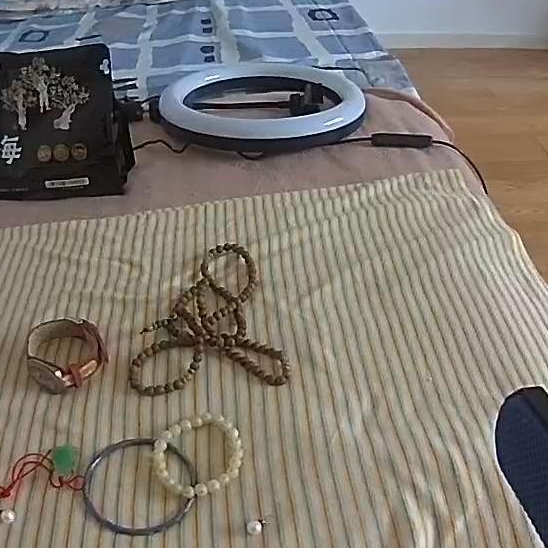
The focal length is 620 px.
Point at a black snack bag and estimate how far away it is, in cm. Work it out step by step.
Position in the image: (23, 134)
Edge pixels: (13, 53), (28, 199)
Apparent size = √((28 - 13)² + (199 - 53)²) = 147 px
Actual size ≈ 15.2 cm
Distance = focal length · actual size / apparent size = 620 · 15.2 / 147 = 64.1 cm
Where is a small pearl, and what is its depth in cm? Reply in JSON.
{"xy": [254, 528], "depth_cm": 31.5}
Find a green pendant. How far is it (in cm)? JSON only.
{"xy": [35, 470], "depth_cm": 35.4}
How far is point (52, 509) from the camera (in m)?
0.329
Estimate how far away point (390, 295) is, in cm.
47.5
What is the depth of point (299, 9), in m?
1.233
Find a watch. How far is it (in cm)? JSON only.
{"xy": [67, 359], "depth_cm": 43.2}
